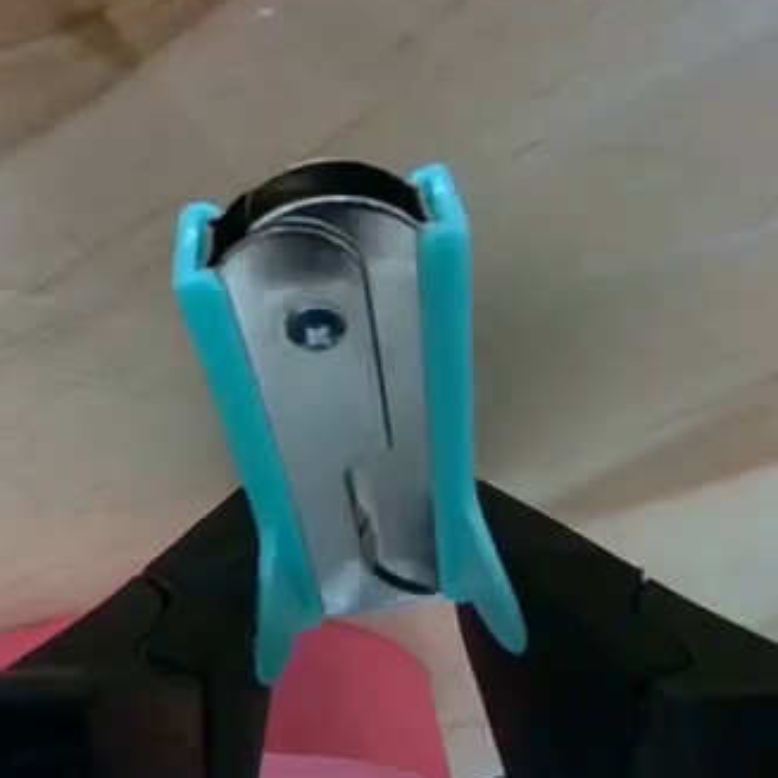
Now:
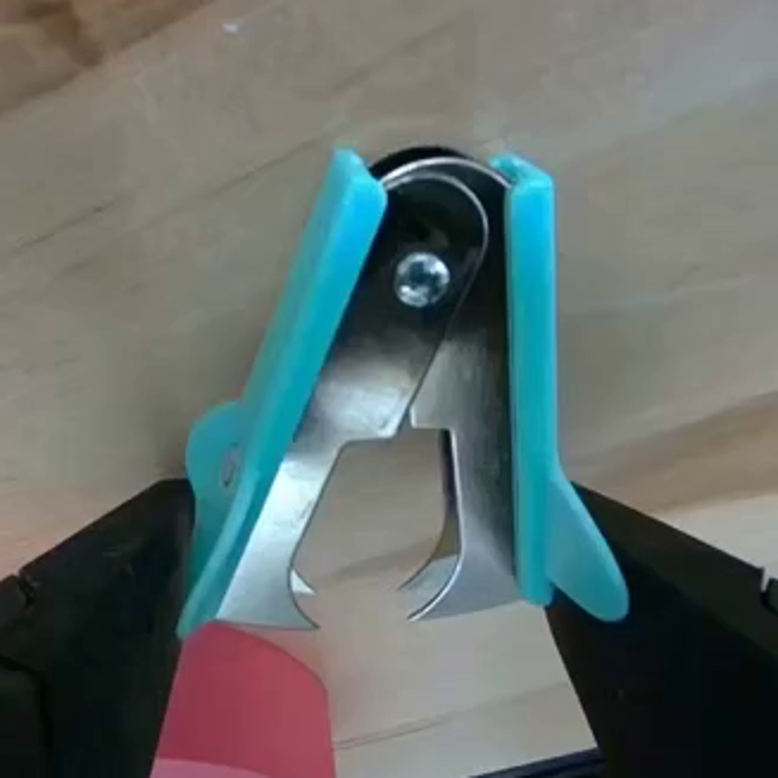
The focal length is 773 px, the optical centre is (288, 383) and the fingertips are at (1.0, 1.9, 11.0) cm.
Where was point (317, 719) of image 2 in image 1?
[424, 704]
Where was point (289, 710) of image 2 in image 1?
[395, 697]
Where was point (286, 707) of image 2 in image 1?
[393, 695]
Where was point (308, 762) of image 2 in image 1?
[420, 748]
